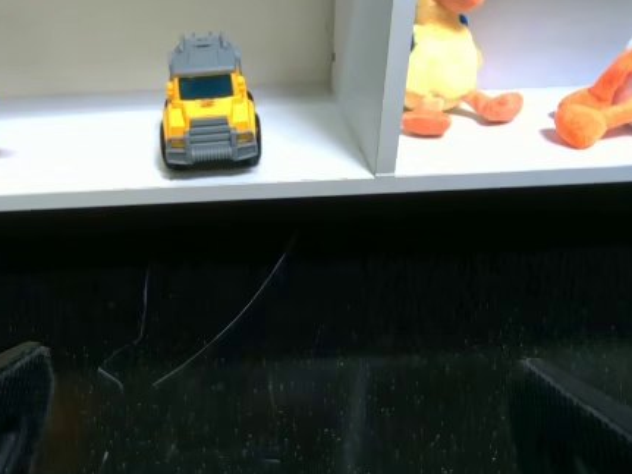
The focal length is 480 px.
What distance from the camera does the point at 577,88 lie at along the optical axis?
0.430 m

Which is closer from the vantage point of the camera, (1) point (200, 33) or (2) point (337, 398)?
(2) point (337, 398)

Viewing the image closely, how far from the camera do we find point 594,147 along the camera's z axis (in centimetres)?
33.6

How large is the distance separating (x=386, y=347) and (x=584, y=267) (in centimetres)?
18.0

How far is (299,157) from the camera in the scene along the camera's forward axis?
316mm

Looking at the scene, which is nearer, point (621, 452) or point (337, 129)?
point (621, 452)

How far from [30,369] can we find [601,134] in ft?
1.175

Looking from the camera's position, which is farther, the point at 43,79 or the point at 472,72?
the point at 43,79

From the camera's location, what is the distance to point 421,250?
397 mm

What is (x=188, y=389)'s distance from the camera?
0.272 meters

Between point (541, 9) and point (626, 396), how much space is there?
293mm

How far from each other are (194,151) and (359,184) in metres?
0.102

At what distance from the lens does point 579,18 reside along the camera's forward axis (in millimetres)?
406

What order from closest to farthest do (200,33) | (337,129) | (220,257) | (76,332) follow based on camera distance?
1. (76,332)
2. (337,129)
3. (220,257)
4. (200,33)

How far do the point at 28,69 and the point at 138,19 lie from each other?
116 mm

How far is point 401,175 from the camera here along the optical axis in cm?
29.9

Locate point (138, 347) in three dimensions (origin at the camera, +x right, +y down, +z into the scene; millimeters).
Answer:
(-116, 72, 298)

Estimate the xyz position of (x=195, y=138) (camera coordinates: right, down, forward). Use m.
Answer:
(-0.070, -0.057, 0.269)

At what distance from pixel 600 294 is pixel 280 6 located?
0.334 metres

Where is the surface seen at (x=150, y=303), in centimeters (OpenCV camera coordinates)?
(-12.1, 4.8, 33.4)

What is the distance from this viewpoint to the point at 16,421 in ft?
0.265

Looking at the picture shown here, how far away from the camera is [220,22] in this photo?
40.9 cm

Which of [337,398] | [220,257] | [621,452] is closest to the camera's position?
[621,452]
